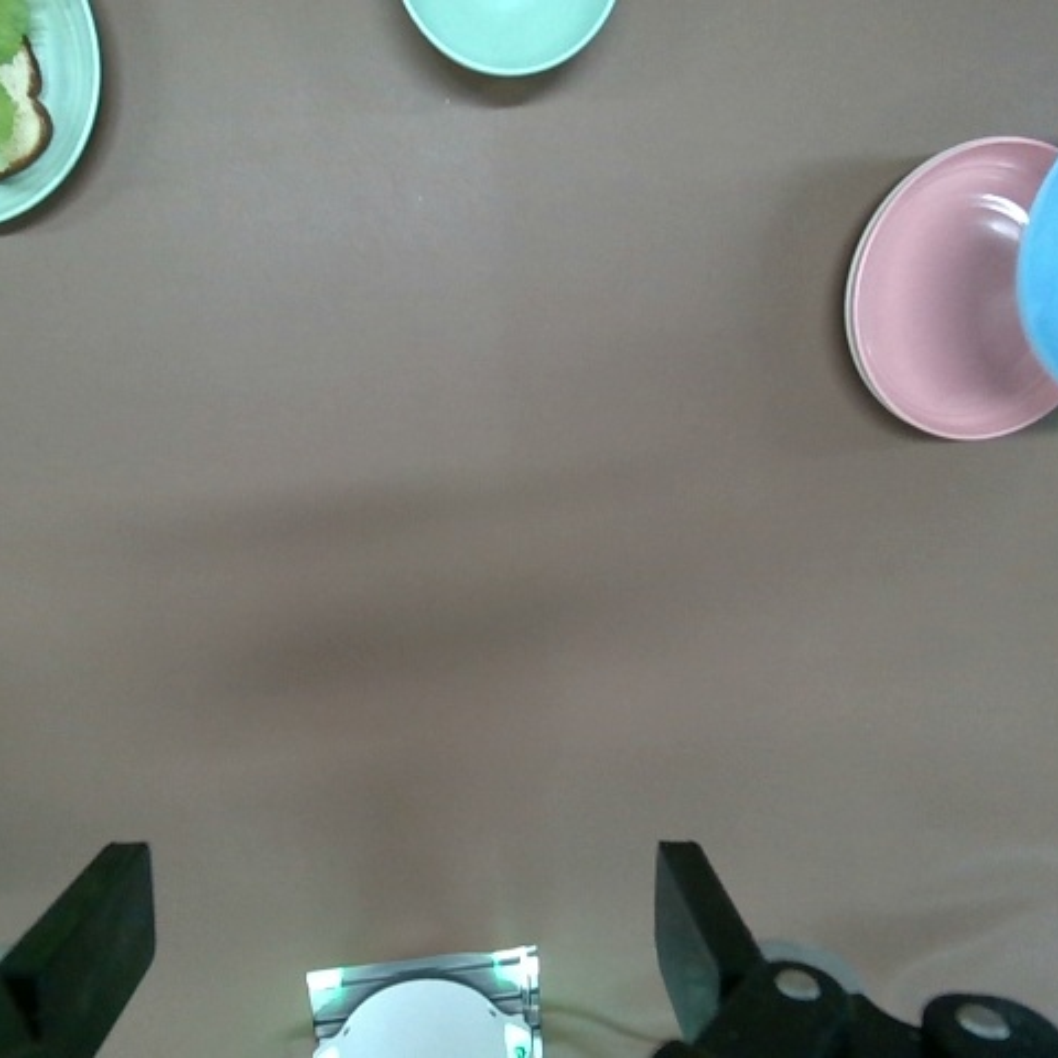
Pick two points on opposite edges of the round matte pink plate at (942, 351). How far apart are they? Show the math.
Actual size ~ 19.2 cm
Opposite edges: (949, 150), (957, 436)
Size in the image = sqrt((957 - 949)**2 + (436 - 150)**2) = 286 px
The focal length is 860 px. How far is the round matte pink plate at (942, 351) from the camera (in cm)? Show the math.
Distance = focal length * actual size / size in the image = 860 * 19.2 / 286 = 57.7 cm
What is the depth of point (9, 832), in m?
0.650
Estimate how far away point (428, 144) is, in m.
0.544
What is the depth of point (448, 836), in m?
0.684
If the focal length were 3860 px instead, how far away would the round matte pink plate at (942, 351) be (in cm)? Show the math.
Distance = focal length * actual size / size in the image = 3860 * 19.2 / 286 = 259.1 cm
